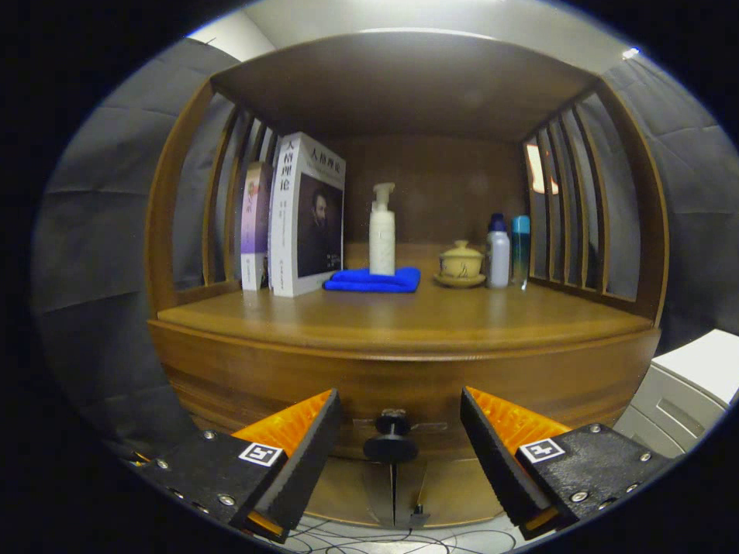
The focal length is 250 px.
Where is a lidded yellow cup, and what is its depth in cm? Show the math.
Location: (461, 264)
Endpoints: (439, 264), (483, 264)
Size in pixels = 483 - 439 = 44 px
Real size ≈ 7.2 cm
Depth = focal length · real size / size in pixels = 250 · 7.2 / 44 = 40.9 cm
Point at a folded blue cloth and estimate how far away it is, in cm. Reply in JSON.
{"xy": [374, 281], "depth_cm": 36.7}
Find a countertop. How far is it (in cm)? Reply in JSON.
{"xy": [397, 318], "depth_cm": 23.9}
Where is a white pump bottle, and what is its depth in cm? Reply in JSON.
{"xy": [382, 232], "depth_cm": 40.0}
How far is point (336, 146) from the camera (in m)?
0.466
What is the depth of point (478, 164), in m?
0.470
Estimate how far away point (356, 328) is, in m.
0.208
